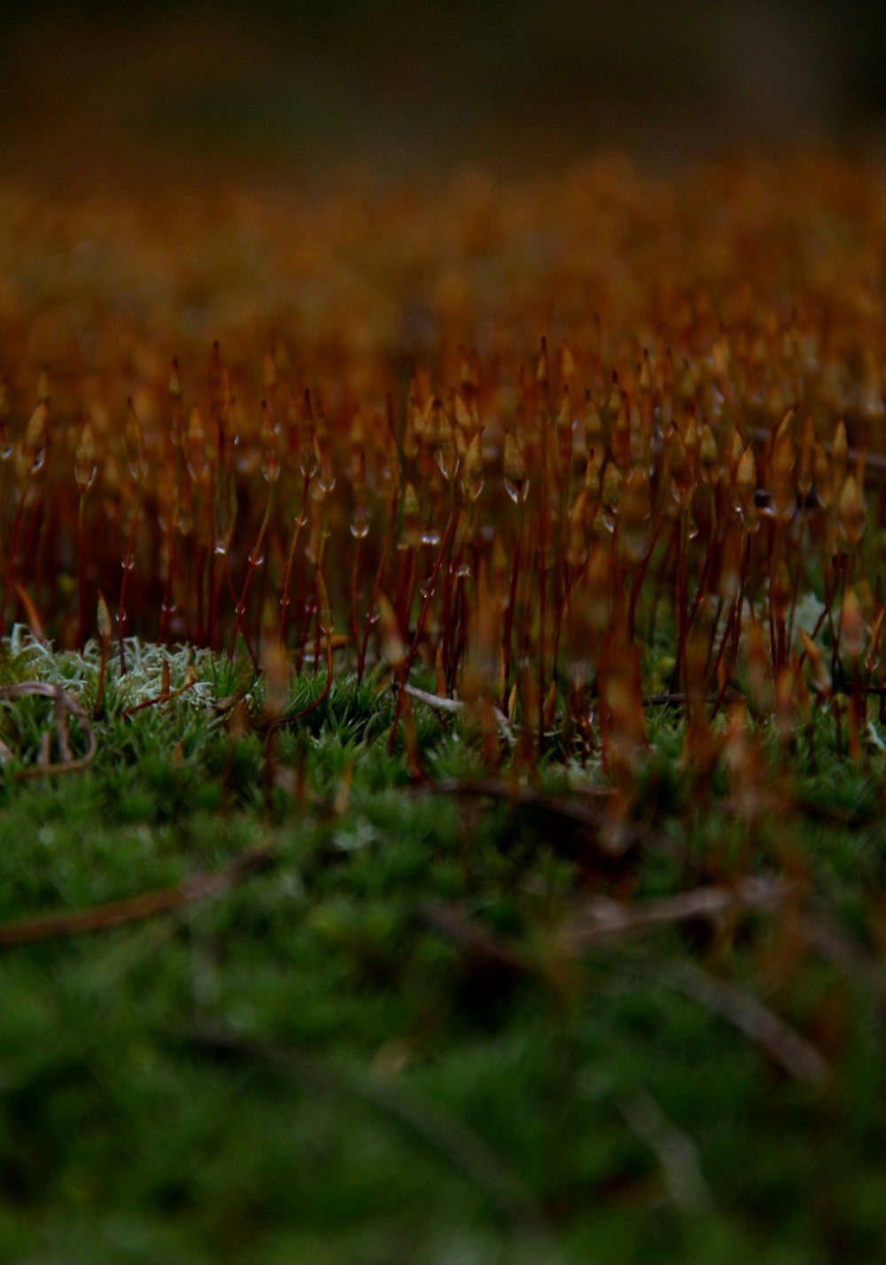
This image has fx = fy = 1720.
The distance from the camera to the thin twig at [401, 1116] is 10.7 centimeters.
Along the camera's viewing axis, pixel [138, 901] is 11.9 centimeters out.
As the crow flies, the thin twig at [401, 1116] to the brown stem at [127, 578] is 6.4 centimeters.
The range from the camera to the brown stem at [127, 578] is 15.4 centimeters.
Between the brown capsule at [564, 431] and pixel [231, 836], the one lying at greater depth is the brown capsule at [564, 431].
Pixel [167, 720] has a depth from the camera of 14.2 centimeters.
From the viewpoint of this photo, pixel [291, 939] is 11.8 centimeters away.
